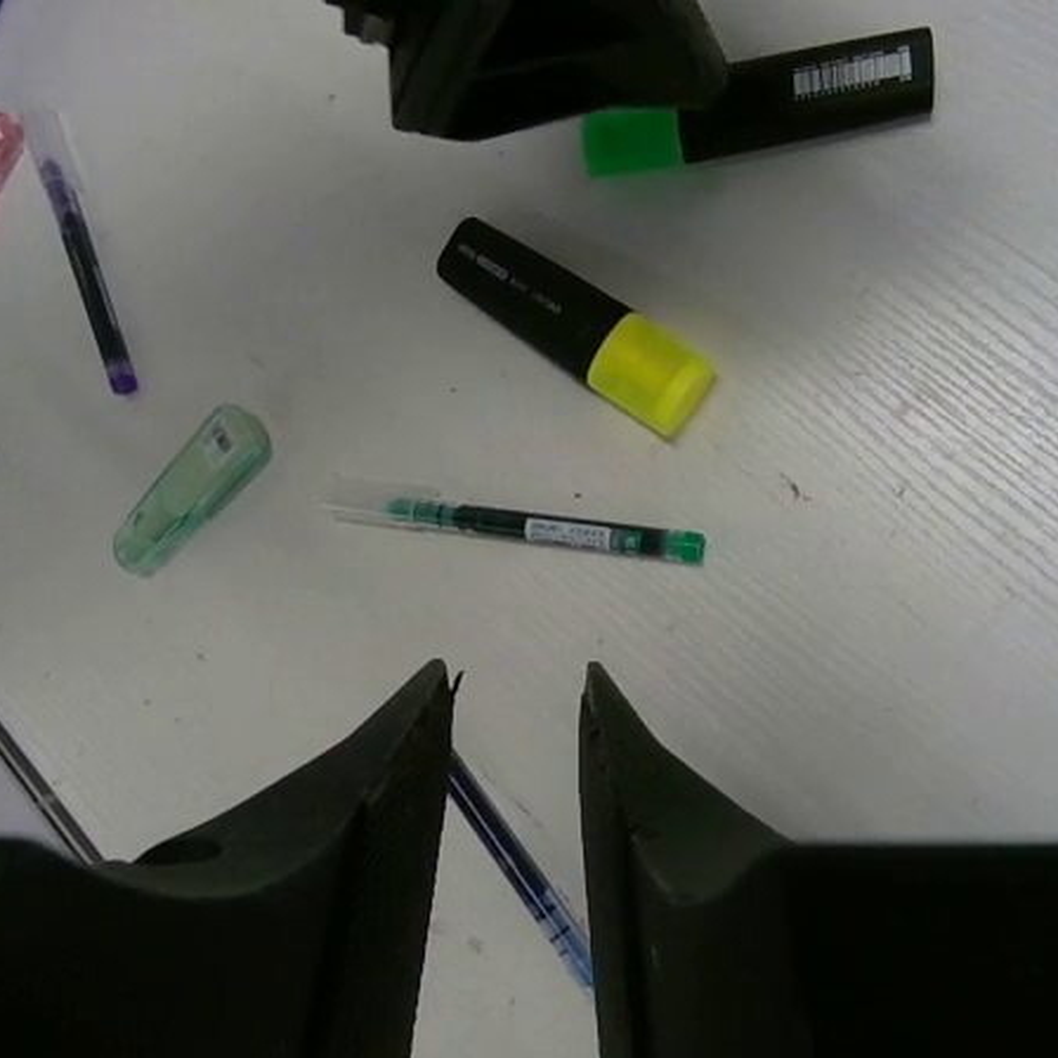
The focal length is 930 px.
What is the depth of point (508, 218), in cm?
32.1
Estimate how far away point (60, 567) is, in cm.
40.3
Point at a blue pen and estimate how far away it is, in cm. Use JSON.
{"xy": [549, 910], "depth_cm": 30.7}
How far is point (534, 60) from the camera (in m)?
0.20
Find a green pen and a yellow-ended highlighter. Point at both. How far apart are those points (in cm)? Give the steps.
Green pen: pixel (360, 501), depth ≈ 34.1 cm
Yellow-ended highlighter: pixel (586, 331), depth ≈ 29.2 cm
Difference across the image ≈ 9.6 cm
Depth difference = 34.1 − 29.2 = 4.9 cm
Straight-line distance = √(difference across the image² + depth difference²) = √(9.6² + 4.9²) = 10.8 cm
